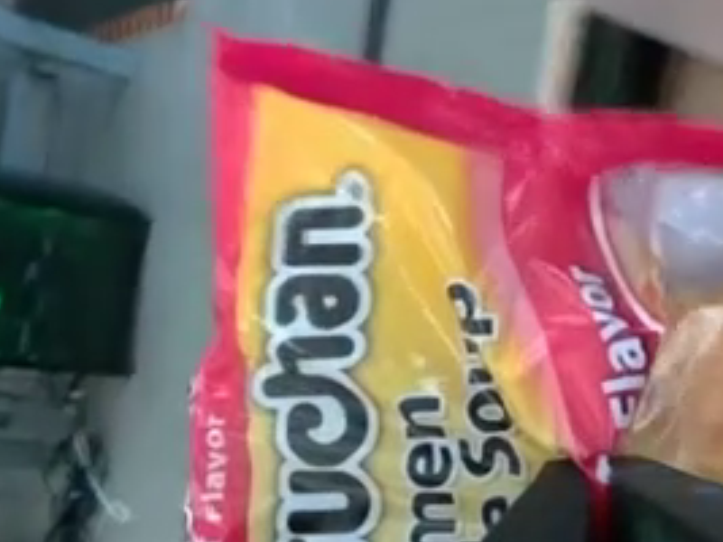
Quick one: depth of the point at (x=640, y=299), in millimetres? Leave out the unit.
111
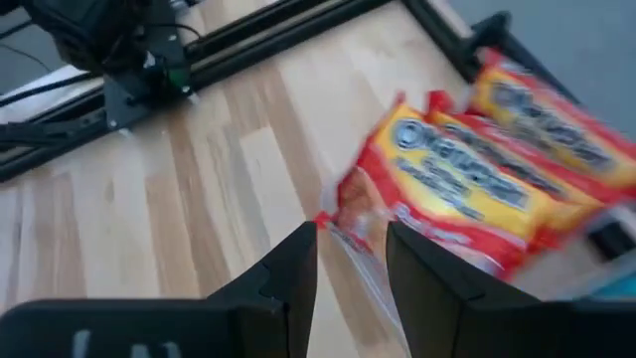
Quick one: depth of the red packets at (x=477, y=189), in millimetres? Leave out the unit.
204
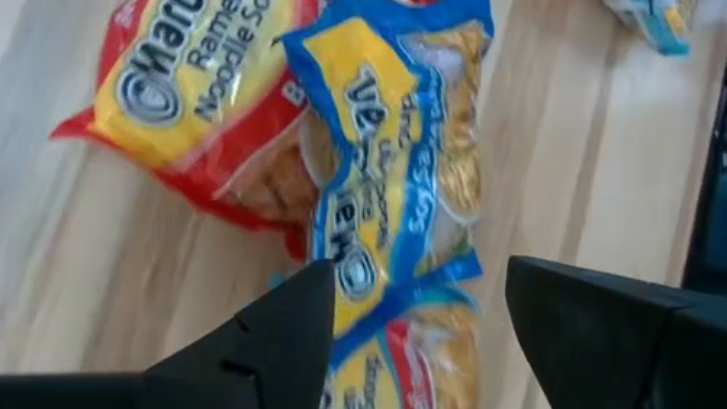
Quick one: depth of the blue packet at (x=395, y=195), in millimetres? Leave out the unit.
186
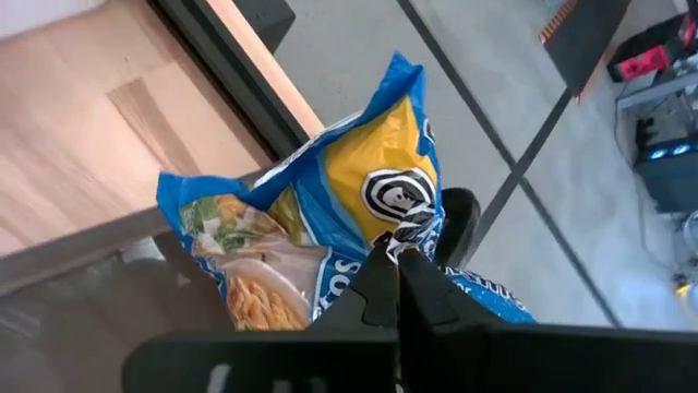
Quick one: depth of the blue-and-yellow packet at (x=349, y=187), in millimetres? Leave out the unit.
117
